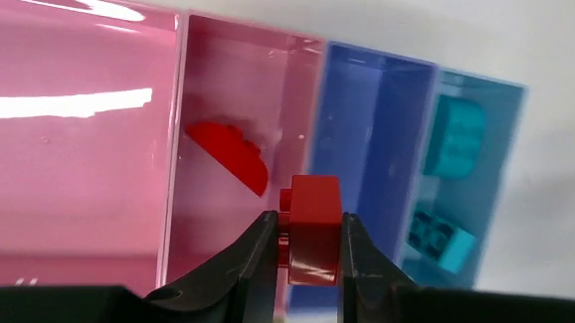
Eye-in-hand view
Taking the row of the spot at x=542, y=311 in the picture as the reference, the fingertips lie above it.
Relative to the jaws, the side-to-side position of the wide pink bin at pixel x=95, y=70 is 13 cm left.
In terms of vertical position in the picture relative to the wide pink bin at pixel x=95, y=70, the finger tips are further down.
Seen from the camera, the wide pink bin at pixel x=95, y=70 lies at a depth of 24 cm.
